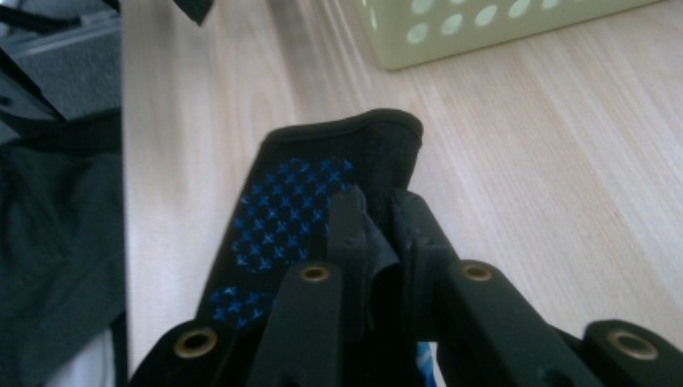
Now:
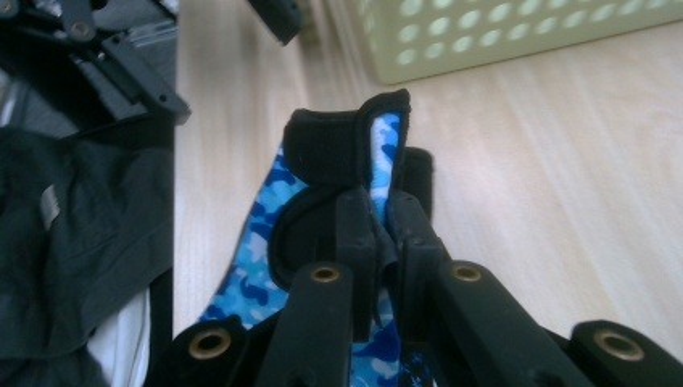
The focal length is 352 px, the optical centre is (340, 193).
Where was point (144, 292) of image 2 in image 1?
[103, 334]
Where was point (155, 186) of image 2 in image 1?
[111, 201]
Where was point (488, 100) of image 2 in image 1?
[516, 86]
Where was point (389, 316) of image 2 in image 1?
moved
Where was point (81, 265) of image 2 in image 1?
[21, 304]
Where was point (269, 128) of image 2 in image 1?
[244, 127]
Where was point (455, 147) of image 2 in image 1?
[480, 146]
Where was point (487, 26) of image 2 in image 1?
out of view
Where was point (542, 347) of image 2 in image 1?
on the gripper
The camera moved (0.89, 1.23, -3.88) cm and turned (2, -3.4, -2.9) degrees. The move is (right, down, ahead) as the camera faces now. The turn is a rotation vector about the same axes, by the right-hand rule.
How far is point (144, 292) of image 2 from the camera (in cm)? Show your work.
In image 1: (103, 334)
Lens distortion: small
Without the rotation = (103, 334) rotated by (-2, 3.4, 2.9) degrees = (122, 331)
Parallax in y = 331 − 292 = 39 px
Pixels from centre = 331 − 193 = 138 px
Depth = (focal length × move down − pixels from centre × move ahead) ÷ parallax = (352 × 1.23 − 138 × (-3.88)) ÷ 39 = (432.96 − (-535.44)) ÷ 39 = 968.4 ÷ 39 = 24.8 cm
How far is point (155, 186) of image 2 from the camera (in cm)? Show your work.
In image 1: (111, 201)
Lens distortion: small
Without the rotation = (111, 201) rotated by (-2, 3.4, 2.9) degrees = (139, 202)
Parallax in x = 139 − 155 = -16 px
Pixels from centre = 139 − 340 = -201 px
Depth = (focal length × move right − pixels from centre × move ahead) ÷ parallax = (352 × 0.89 − (-201) × (-3.88)) ÷ (-16) = (313.28 − 779.88) ÷ (-16) = -466.6 ÷ (-16) = 29.2 cm
